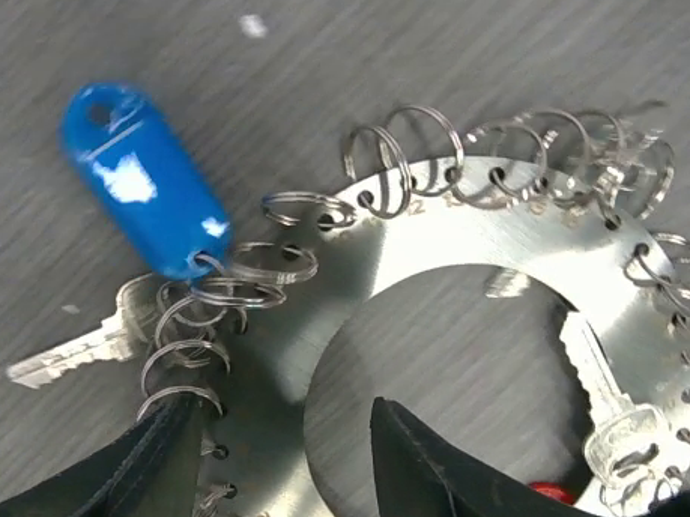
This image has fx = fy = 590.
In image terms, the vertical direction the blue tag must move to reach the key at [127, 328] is down.
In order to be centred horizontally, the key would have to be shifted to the right.
